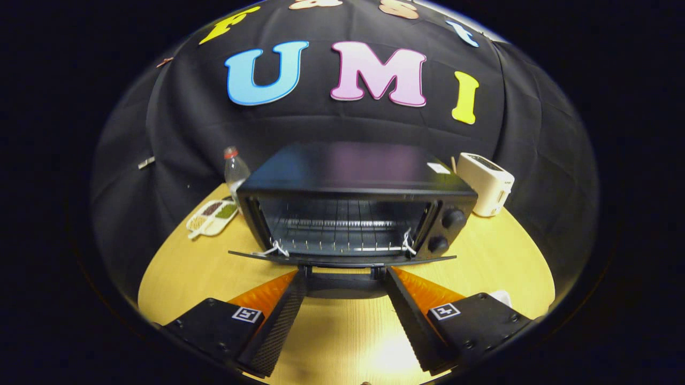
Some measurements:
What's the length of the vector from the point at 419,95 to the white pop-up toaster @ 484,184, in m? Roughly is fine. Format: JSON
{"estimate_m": 0.43}
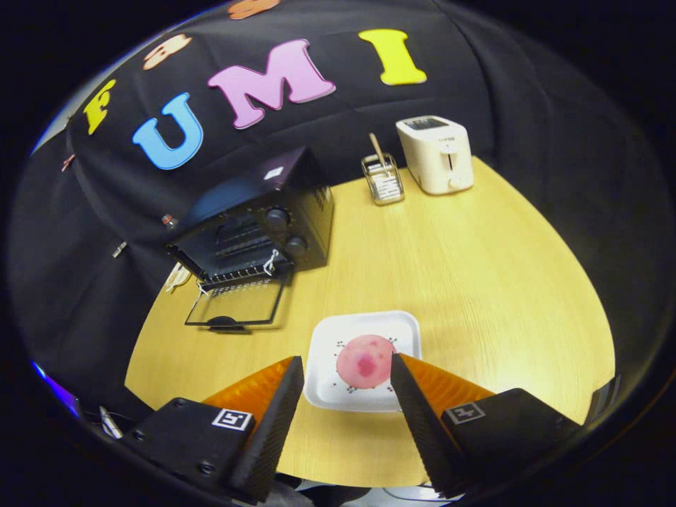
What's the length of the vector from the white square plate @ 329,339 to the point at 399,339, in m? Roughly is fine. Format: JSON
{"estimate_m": 0.10}
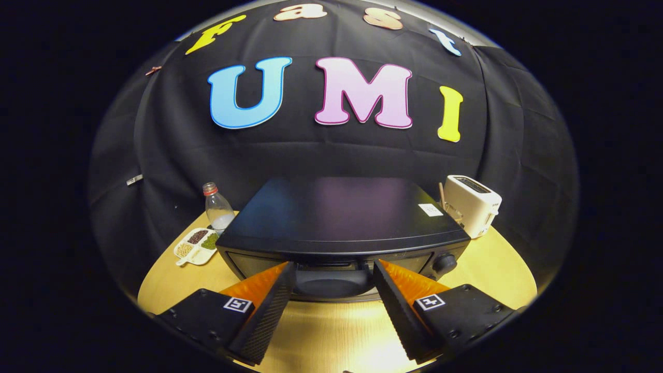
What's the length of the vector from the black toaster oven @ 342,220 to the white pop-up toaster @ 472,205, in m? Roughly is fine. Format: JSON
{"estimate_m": 0.43}
